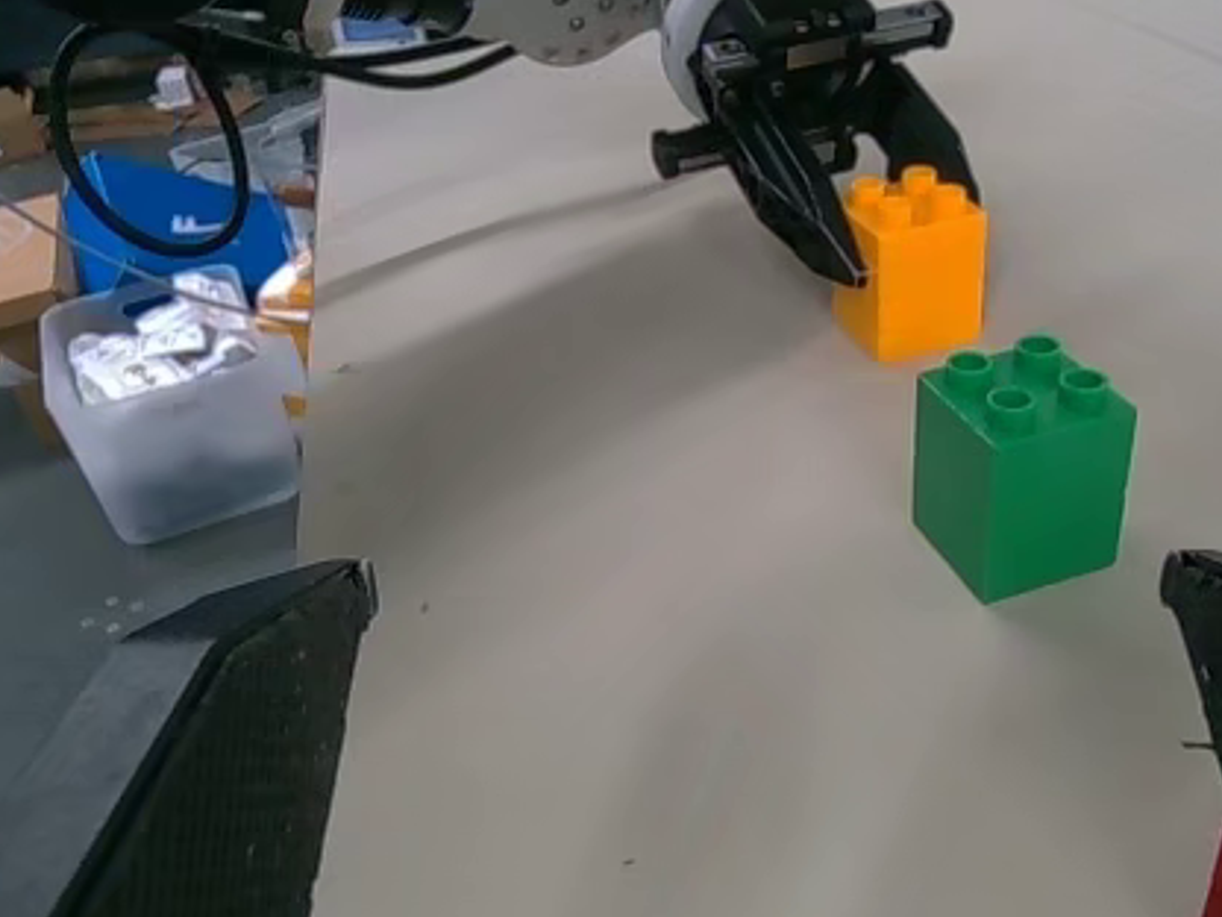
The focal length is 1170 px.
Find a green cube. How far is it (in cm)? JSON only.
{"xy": [1020, 430], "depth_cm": 21.6}
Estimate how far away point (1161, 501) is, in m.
0.255
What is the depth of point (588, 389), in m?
0.316
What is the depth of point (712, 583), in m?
0.245
